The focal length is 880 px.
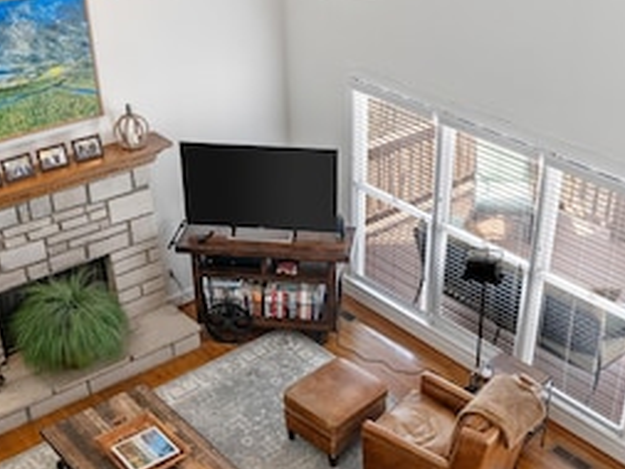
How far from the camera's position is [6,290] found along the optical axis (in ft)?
19.8

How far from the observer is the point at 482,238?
5.94 meters

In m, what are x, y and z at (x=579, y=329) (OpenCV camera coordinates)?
(1.72, 0.61, 5.54)

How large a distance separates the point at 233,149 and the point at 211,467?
2338 millimetres

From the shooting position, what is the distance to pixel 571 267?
5.42m

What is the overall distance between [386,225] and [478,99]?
5.05ft

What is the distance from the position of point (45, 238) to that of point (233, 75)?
6.03ft

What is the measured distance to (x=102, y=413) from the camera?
524 centimetres

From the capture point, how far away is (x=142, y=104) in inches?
247

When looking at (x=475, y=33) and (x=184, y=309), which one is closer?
(x=475, y=33)

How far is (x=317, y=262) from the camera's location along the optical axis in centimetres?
657

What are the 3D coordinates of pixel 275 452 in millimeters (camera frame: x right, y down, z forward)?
(-231, 1394, 5544)

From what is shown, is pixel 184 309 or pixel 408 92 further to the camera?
pixel 184 309

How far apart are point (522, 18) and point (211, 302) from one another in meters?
3.12

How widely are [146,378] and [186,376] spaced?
31 cm

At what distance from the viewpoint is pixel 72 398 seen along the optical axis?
614cm

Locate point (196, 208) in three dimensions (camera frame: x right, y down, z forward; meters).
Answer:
(-0.83, -0.18, 6.40)

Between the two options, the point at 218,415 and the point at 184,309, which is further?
the point at 184,309

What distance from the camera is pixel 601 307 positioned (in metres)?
5.32

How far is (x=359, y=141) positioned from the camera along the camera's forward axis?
21.7ft

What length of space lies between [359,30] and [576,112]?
1.84m
